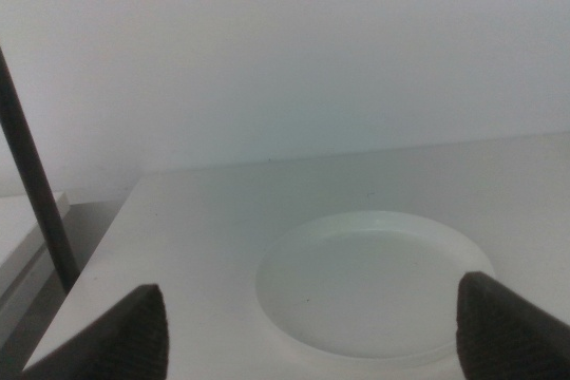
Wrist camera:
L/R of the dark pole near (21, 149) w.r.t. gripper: Left
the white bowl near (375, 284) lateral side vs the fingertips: Right
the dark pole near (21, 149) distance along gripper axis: 0.294 m
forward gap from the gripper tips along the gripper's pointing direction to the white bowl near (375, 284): 0.233 m
